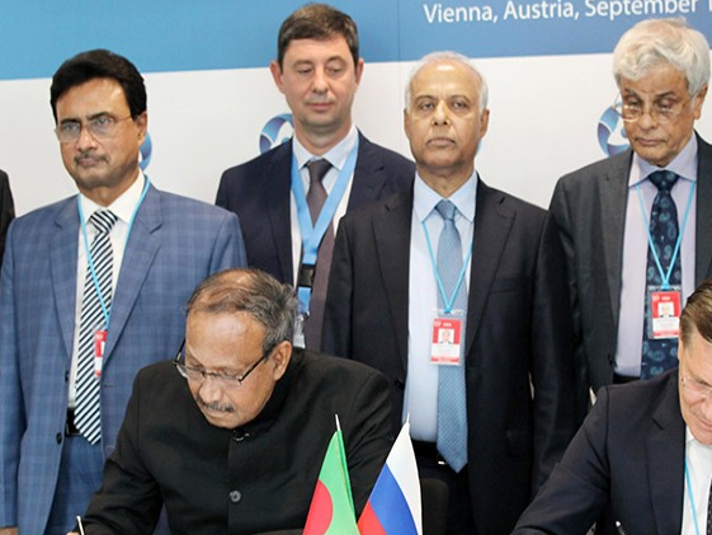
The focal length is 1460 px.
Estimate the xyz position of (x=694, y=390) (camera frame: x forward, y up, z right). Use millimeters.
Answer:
(3082, -262, 721)

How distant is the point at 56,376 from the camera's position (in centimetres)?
423

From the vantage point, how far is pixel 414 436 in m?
4.20

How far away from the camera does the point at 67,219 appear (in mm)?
4421

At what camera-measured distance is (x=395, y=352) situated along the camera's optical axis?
417cm

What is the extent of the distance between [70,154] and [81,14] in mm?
1247

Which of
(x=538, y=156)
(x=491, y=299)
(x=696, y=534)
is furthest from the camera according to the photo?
(x=538, y=156)

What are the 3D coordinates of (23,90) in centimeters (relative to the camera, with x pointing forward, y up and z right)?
(554, 66, -124)

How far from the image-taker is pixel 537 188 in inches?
203

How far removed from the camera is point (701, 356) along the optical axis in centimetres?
307

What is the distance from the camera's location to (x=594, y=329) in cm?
420

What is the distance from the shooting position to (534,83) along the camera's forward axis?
16.9 feet

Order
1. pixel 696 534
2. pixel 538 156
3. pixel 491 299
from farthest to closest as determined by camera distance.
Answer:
pixel 538 156 > pixel 491 299 > pixel 696 534

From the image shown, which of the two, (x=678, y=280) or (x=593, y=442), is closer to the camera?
(x=593, y=442)

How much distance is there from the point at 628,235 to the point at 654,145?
27 centimetres

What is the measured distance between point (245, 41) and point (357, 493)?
2424mm

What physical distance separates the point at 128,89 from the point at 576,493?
198 centimetres

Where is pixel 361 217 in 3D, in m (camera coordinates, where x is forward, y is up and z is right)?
(4.34, 0.15, 0.02)

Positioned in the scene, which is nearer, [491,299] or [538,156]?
[491,299]

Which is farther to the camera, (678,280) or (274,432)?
(678,280)

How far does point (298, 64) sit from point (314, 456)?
1.70m

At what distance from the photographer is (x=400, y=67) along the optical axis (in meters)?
5.24

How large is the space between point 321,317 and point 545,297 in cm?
76
